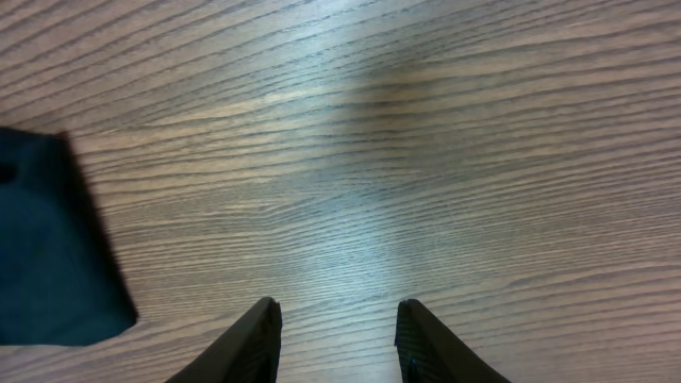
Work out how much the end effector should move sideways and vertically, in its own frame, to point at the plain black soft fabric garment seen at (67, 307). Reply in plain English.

To center the plain black soft fabric garment seen at (67, 307) on the tool axis, the gripper moves 22.5 centimeters left and 13.5 centimeters down.

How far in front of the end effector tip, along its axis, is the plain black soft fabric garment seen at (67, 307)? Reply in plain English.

Moving straight along its axis, the tool tip reaches the level of the plain black soft fabric garment after 14.4 centimeters.

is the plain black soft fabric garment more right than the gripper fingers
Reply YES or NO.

NO

